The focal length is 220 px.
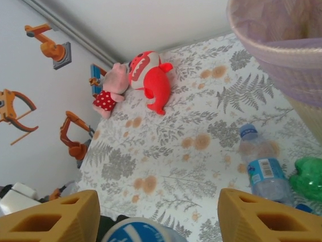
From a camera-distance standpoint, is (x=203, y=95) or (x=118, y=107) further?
(x=118, y=107)

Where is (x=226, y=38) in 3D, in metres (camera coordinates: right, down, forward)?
(0.183, -0.228, 0.621)

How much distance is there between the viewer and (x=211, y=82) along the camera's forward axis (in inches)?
23.10

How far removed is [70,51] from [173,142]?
58.2 cm

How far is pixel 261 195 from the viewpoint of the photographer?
334 mm

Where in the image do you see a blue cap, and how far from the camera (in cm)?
(248, 130), 42.7 cm

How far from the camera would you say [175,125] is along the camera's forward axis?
0.605 meters

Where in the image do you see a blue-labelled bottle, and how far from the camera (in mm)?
(140, 238), 189 mm

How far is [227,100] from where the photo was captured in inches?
20.83

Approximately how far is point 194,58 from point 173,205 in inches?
16.58

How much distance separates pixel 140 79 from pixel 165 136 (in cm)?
19.9

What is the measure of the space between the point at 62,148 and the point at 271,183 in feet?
2.462

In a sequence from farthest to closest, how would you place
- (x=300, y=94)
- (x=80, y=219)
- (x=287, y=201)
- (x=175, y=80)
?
(x=175, y=80) > (x=287, y=201) > (x=300, y=94) > (x=80, y=219)

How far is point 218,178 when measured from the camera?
458mm

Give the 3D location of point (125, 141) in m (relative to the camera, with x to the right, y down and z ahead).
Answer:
(-0.113, 0.065, 0.714)

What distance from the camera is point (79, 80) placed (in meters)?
0.900

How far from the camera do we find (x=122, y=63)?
1.032 m

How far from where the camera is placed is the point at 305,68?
146mm

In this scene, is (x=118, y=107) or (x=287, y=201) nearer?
(x=287, y=201)
